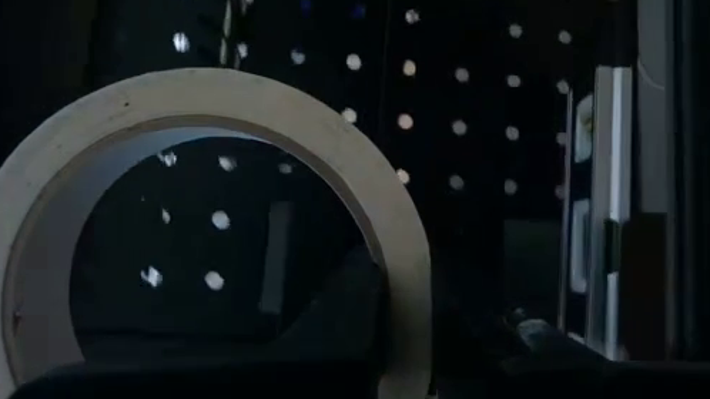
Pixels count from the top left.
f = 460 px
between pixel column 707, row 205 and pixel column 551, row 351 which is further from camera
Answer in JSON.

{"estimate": "pixel column 707, row 205"}

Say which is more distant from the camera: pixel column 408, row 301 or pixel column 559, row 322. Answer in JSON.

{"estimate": "pixel column 559, row 322"}

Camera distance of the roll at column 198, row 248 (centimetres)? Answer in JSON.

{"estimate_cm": 24.6}

